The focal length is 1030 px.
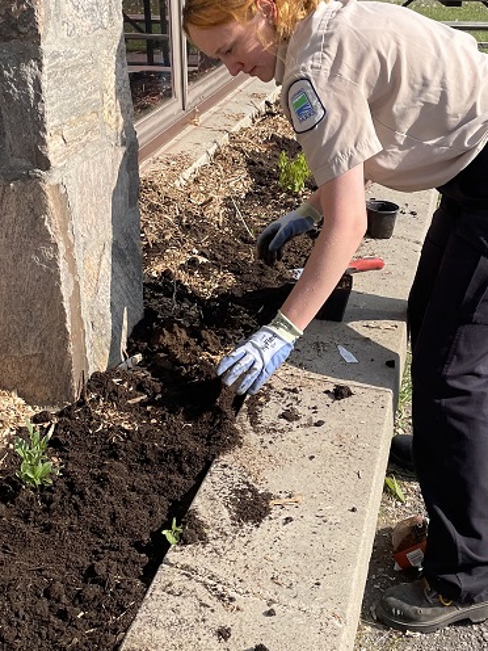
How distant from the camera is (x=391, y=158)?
2.52 m

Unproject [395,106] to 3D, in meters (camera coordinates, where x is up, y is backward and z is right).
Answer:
(0.52, -2.43, 0.36)

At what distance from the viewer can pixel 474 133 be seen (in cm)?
247

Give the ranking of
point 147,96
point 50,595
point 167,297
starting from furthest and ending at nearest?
point 147,96
point 167,297
point 50,595

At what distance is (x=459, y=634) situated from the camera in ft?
8.64

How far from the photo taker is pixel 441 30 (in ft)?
8.26

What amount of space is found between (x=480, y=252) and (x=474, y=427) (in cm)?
43

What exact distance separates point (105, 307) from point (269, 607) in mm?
1069

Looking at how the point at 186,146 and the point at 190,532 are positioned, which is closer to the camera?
the point at 190,532

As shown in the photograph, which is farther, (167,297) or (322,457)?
(167,297)

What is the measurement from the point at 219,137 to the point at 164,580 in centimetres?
326

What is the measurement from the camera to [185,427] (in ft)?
9.05

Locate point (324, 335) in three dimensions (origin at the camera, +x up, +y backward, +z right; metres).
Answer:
(-0.03, -3.28, 0.26)

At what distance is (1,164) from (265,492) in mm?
1025

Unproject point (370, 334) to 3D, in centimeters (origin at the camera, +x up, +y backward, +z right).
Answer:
(-3, -330, 41)

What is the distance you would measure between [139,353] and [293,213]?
0.72m

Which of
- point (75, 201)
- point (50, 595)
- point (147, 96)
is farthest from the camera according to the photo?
point (147, 96)

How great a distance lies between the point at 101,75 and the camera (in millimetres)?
2748

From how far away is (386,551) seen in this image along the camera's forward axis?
9.55ft

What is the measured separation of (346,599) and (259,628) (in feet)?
0.67

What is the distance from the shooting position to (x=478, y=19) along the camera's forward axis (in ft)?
41.1

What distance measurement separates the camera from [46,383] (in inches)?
109

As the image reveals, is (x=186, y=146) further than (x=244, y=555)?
Yes
